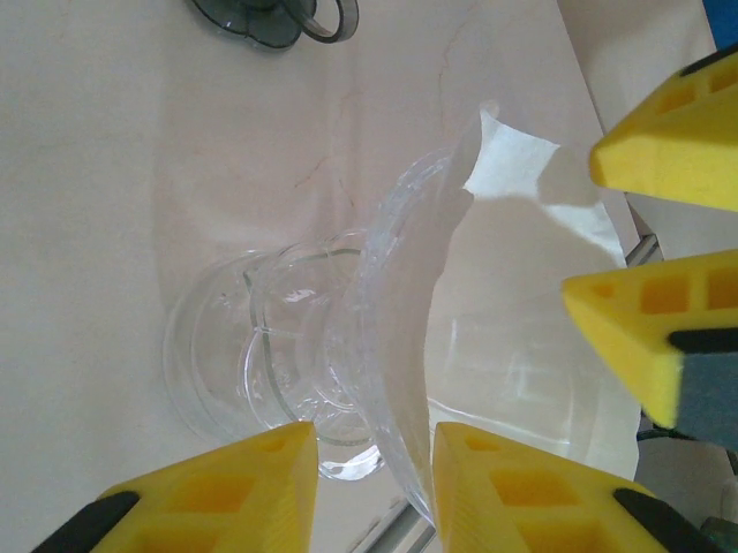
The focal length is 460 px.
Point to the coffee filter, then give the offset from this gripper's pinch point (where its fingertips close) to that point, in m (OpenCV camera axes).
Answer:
(525, 172), offset (0.041, -0.063, 0.029)

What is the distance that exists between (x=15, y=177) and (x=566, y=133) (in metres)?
0.523

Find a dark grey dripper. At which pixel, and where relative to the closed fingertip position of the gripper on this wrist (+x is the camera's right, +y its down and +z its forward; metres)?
[276,16], offset (-0.060, -0.198, 0.190)

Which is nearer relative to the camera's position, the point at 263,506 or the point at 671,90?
the point at 263,506

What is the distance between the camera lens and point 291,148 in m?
0.291

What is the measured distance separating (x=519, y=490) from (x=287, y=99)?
28.0 centimetres

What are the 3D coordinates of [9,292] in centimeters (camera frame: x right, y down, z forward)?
(-15.4, 0.7, 19.2)

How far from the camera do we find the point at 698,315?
9.4 cm

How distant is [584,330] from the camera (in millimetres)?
122

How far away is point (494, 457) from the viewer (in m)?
0.073

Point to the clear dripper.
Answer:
(287,346)

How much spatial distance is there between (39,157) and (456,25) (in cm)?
36.7

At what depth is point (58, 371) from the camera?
198 mm

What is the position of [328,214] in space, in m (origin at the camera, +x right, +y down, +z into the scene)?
(-0.028, -0.040, 0.301)

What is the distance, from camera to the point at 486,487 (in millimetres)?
64

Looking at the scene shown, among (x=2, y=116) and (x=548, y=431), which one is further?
(x=2, y=116)

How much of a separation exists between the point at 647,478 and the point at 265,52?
596 millimetres

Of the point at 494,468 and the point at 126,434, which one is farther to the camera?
the point at 126,434

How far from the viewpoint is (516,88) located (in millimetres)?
473

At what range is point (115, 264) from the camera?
0.718 ft
